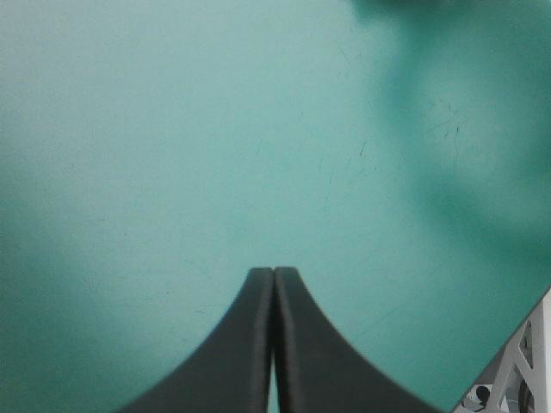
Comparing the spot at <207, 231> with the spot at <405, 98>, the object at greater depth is the spot at <405, 98>.
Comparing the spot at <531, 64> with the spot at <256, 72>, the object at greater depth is the spot at <531, 64>.
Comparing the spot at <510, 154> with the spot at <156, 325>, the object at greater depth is the spot at <510, 154>.
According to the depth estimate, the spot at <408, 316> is 40cm from the camera.
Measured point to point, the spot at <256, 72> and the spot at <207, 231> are 20cm apart.
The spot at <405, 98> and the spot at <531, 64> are 20cm apart.
